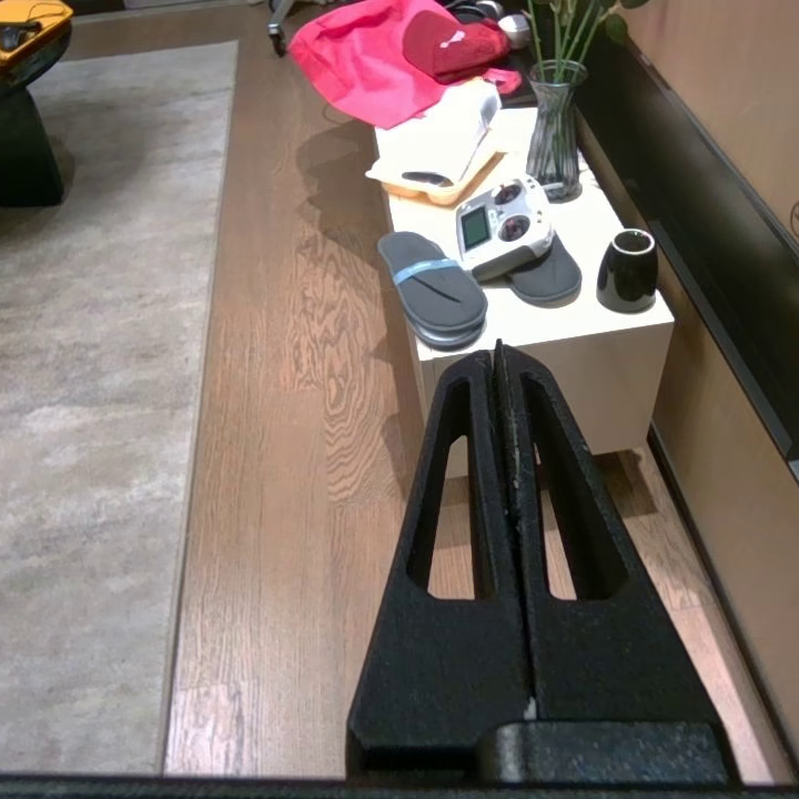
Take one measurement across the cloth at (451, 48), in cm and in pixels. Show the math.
Physical span: about 22.9 cm
Endpoints: (403, 42), (503, 56)
Span in the image = sqrt((503 - 403)^2 + (56 - 42)^2) = 101 px
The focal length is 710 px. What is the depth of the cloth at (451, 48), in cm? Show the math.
Distance from the camera = focal length * physical span / span in the image = 710 * 22.9 / 101 = 161.0 cm
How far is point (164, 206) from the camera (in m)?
2.076
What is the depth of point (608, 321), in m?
1.060
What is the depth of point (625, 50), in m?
1.224
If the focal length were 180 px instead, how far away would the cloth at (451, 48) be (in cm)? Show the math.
Distance from the camera = focal length * physical span / span in the image = 180 * 22.9 / 101 = 40.8 cm
